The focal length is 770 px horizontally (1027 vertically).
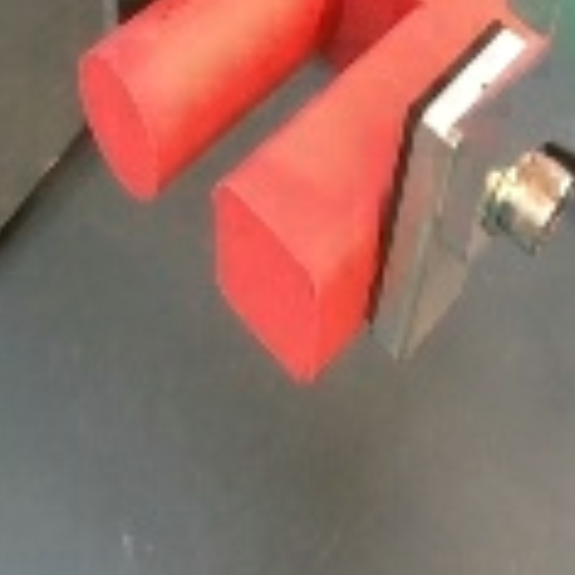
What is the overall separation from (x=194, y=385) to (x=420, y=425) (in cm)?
7.2

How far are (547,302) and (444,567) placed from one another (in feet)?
0.277

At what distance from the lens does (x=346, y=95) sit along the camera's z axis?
14.8 centimetres

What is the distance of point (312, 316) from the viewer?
13.2cm

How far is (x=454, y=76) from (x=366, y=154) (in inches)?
0.94

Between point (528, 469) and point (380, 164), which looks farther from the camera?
point (528, 469)

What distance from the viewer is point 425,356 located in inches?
10.15

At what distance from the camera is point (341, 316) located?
13.8cm

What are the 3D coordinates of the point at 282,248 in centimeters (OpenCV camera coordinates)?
(-0.1, -0.5, 13.1)

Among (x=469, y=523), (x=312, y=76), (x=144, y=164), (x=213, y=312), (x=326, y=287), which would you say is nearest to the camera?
(x=326, y=287)

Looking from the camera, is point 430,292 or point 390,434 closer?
point 430,292

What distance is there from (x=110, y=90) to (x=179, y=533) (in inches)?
4.31

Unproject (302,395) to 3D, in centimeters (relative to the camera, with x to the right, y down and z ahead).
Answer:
(0.4, 2.6, 24.8)

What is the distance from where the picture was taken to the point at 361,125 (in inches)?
5.65

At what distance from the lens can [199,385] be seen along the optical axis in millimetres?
247

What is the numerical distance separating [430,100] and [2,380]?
0.174 meters

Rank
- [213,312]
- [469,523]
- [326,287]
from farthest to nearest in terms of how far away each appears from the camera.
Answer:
[213,312] > [469,523] > [326,287]

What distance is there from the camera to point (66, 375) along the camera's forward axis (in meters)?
0.245

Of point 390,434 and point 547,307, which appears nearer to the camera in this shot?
point 390,434

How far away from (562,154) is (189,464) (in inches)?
6.46

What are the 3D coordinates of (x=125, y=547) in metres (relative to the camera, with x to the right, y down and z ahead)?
(-0.048, 0.057, 0.221)

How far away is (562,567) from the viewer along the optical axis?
22.7 cm

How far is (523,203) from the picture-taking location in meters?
0.118
